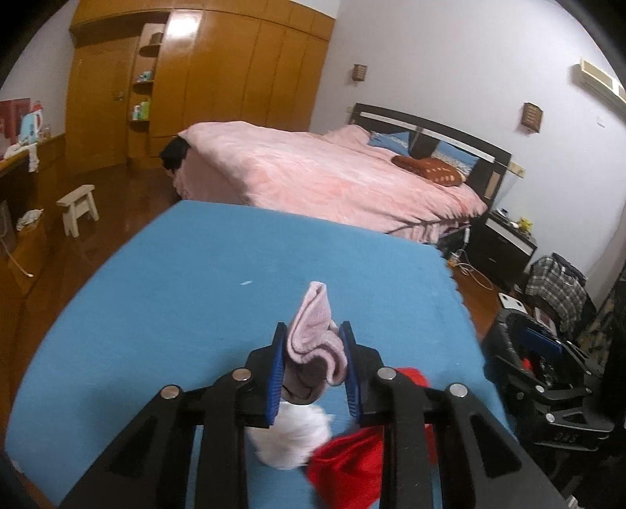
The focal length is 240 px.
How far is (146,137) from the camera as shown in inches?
80.84

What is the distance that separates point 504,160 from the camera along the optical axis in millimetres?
1447

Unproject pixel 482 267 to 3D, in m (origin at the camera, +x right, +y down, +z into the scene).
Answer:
(1.381, 0.006, 1.596)

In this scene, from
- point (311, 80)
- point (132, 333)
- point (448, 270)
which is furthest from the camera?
point (311, 80)

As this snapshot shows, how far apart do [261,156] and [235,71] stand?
260.2cm

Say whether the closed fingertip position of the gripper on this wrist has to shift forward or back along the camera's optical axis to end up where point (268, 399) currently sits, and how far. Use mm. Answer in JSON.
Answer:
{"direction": "back", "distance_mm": 64}

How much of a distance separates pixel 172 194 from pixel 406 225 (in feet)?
5.981

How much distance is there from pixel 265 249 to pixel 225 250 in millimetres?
63

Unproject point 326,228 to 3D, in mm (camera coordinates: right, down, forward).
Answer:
(28, -78, 479)

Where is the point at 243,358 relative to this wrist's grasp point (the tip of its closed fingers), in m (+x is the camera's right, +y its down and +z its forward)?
(-0.067, 0.054, 0.083)

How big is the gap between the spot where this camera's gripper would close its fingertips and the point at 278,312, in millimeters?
149

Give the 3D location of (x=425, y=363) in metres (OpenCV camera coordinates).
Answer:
(0.133, 0.115, 0.247)

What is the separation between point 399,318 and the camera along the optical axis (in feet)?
0.996

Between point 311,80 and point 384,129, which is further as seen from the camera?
point 311,80

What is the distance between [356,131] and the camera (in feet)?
7.406

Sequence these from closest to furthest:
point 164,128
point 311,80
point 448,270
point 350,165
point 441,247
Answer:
1. point 448,270
2. point 350,165
3. point 441,247
4. point 164,128
5. point 311,80

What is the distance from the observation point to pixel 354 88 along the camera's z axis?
2.458 metres

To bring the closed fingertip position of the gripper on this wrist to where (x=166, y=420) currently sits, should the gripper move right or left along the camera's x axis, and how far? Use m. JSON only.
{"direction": "left", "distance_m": 0.042}

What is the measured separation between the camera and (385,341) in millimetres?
268

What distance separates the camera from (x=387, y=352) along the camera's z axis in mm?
254

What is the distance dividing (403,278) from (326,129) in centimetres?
330.5

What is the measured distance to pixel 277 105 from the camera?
2741 millimetres

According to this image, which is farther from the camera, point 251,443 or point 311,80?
point 311,80

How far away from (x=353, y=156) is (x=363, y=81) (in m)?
1.935

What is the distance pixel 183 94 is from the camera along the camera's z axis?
6.255 ft

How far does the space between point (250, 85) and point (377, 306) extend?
322.1cm

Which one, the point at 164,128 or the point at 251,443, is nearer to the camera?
the point at 251,443
